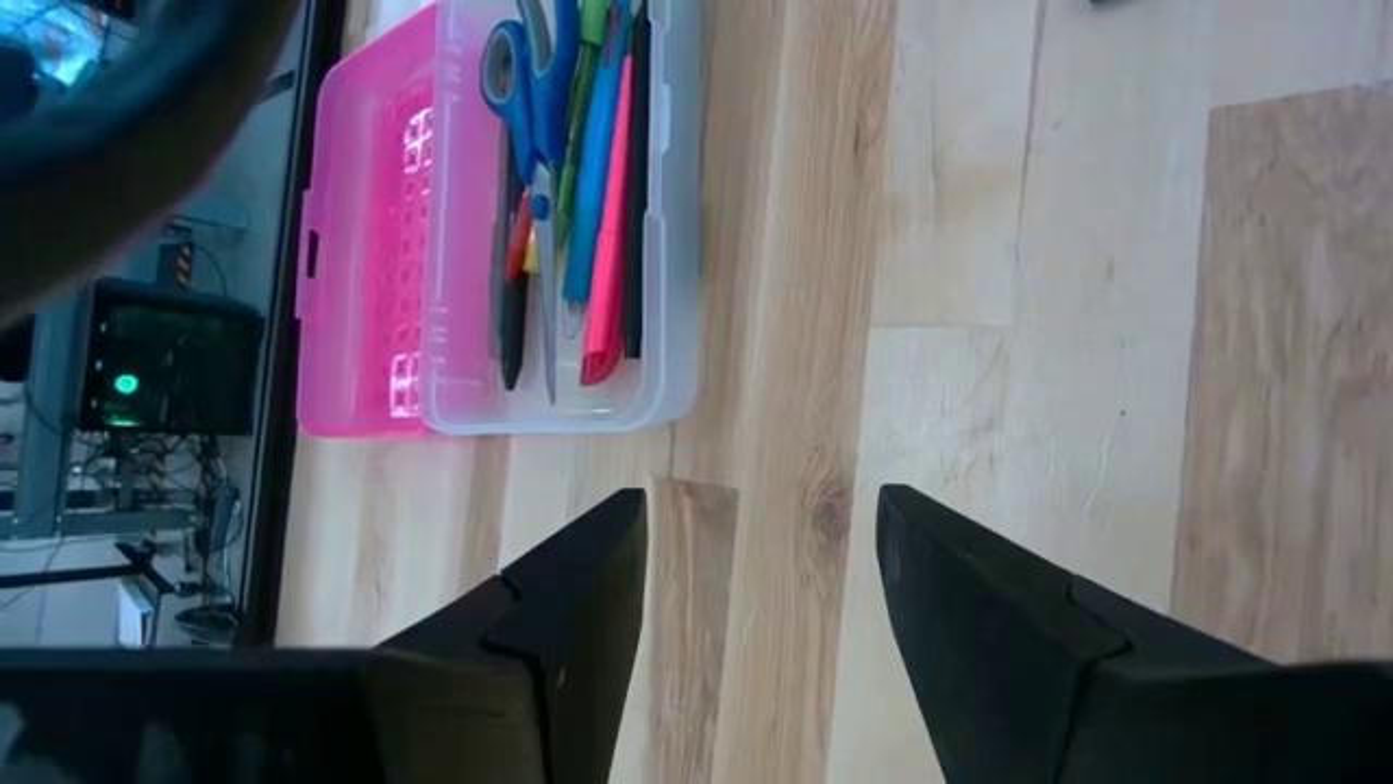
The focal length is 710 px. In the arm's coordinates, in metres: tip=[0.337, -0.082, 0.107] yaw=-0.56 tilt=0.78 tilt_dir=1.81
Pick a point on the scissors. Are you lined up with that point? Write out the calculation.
Scissors: pixel (529, 57)
Going straight down, the gripper lands at: (972, 517)
Error right in the image ≈ -0.157 m
Error up in the image ≈ 0.192 m
Image right, in the arm's axes = (cos(yaw), sin(yaw)) = (cos(-0.56), sin(-0.56)) = (0.847, -0.531)
Image up, in the arm's axes = (-sin(yaw), cos(yaw)) = (0.531, 0.847)
Move = error right · image right + error up · image up = -0.157 · (0.847, -0.531) + 0.192 · (0.531, 0.847) = (-0.031, 0.246) m
New position = tip + move = (0.337, -0.082) + (-0.031, 0.246) = (0.306, 0.164) m
Length of the move = √((-0.031)² + 0.246²) = 0.248 m
Lined up (within 0.02 m)? 0.248 ≥ 0.02, so no
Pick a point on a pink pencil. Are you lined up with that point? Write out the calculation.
Pink pencil: pixel (606, 292)
Going straight down, the gripper lands at: (972, 517)
Error right in the image ≈ -0.131 m
Error up in the image ≈ 0.088 m
Image right, in the arm's axes = (cos(yaw), sin(yaw)) = (cos(-0.56), sin(-0.56)) = (0.847, -0.531)
Image up, in the arm's axes = (-sin(yaw), cos(yaw)) = (0.531, 0.847)
Move = error right · image right + error up · image up = -0.131 · (0.847, -0.531) + 0.088 · (0.531, 0.847) = (-0.064, 0.144) m
New position = tip + move = (0.337, -0.082) + (-0.064, 0.144) = (0.273, 0.062) m
Length of the move = √((-0.064)² + 0.144²) = 0.158 m
Lined up (within 0.02 m)? 0.158 ≥ 0.02, so no
